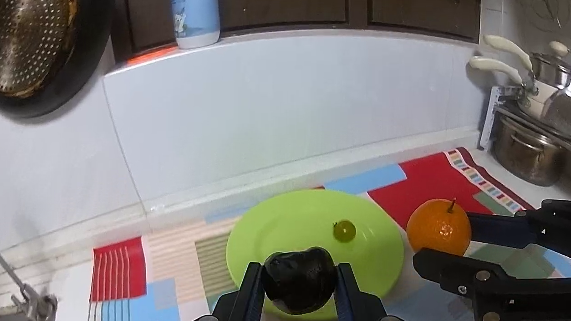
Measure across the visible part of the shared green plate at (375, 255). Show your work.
Physical size ~ 22.1 cm
Edge pixels: (230, 234), (403, 246)
Size in pixels = sqrt((403 - 230)**2 + (246 - 234)**2) = 173 px
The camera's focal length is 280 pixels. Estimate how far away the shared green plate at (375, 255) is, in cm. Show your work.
Depth = focal length * physical size / size in pixels = 280 * 22.1 / 173 = 35.8 cm
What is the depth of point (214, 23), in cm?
28.4
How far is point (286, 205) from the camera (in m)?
0.41
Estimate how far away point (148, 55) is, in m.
0.28
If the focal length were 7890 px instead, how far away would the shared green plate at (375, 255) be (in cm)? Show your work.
Depth = focal length * physical size / size in pixels = 7890 * 22.1 / 173 = 1007.9 cm
